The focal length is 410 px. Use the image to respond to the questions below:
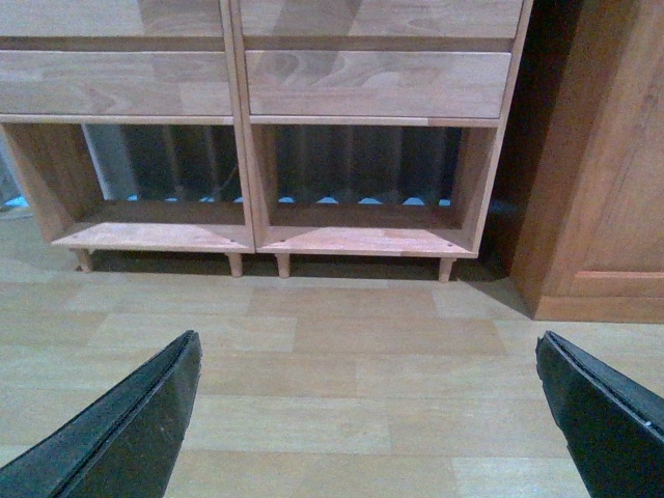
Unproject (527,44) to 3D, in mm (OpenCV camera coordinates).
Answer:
(446, -479, 933)

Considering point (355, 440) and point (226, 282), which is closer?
point (355, 440)

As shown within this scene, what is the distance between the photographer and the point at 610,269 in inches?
34.11

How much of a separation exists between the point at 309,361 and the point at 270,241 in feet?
1.18

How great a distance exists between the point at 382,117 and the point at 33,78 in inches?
28.36

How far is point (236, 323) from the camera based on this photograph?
971 mm

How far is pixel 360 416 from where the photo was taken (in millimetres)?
755

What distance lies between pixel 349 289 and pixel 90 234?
2.319 ft

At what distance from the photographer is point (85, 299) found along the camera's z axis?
3.402ft

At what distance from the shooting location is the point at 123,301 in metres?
1.03

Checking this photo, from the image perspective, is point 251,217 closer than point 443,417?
No

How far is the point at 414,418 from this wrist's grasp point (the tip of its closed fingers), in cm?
72.2

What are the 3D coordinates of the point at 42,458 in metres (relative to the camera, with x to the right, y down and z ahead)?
(-0.044, 0.031, 0.062)

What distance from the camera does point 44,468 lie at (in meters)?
0.06

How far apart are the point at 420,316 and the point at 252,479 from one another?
20.54 inches

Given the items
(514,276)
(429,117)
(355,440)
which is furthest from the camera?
(514,276)

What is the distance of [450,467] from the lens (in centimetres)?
66.9

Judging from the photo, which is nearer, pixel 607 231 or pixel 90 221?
pixel 607 231

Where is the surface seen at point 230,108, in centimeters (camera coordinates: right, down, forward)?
(-21.1, -30.4, 86.1)

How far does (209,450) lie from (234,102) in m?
0.67

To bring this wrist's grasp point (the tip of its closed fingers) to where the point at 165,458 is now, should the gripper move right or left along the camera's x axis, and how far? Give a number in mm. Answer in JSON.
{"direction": "left", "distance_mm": 42}

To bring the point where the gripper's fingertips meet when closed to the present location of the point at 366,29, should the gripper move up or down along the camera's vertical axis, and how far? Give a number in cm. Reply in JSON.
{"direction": "up", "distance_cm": 45.1}

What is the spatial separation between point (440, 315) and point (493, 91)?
0.51 m

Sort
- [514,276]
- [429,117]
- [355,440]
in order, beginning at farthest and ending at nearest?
1. [514,276]
2. [429,117]
3. [355,440]

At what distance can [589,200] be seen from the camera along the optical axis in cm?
80.4

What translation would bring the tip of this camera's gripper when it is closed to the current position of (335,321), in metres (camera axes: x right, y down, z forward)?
(0.001, 0.136, 0.874)

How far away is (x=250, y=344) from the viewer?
909 mm
